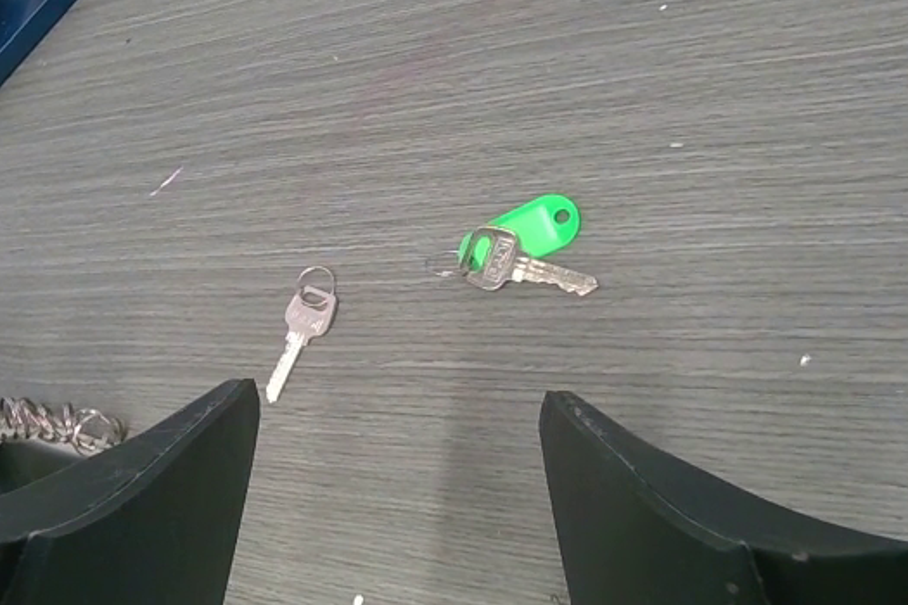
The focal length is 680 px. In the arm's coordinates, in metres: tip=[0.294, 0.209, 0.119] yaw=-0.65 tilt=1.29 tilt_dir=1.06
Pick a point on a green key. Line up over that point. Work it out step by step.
Green key: pixel (545, 223)
Where the gripper would land: (525, 479)
Offset right in the image ≈ 0.016 m
Offset up in the image ≈ 0.094 m
Image right, in the arm's axes = (cos(yaw), sin(yaw)) = (cos(-0.65), sin(-0.65)) = (0.796, -0.605)
Image up, in the arm's axes = (-sin(yaw), cos(yaw)) = (0.605, 0.796)
Move = offset right × image right + offset up × image up = 0.016 × (0.796, -0.605) + 0.094 × (0.605, 0.796) = (0.070, 0.065) m
Goal = tip + move = (0.294, 0.209) + (0.070, 0.065) = (0.364, 0.274) m
Distance to move = √(0.070² + 0.065²) = 0.096 m
Lined up before moving (within 0.02 m)? 0.096 ≥ 0.02, so no
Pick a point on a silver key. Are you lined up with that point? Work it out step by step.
Silver key: pixel (310, 312)
Where the gripper would land: (525, 479)
Offset right in the image ≈ -0.089 m
Offset up in the image ≈ 0.076 m
Image right, in the arm's axes = (cos(yaw), sin(yaw)) = (cos(-0.65), sin(-0.65)) = (0.796, -0.605)
Image up, in the arm's axes = (-sin(yaw), cos(yaw)) = (0.605, 0.796)
Move = offset right × image right + offset up × image up = -0.089 × (0.796, -0.605) + 0.076 × (0.605, 0.796) = (-0.025, 0.114) m
Goal = tip + move = (0.294, 0.209) + (-0.025, 0.114) = (0.269, 0.323) m
Distance to move = √((-0.025)² + 0.114²) = 0.117 m
Lined up (within 0.02 m)? 0.117 ≥ 0.02, so no
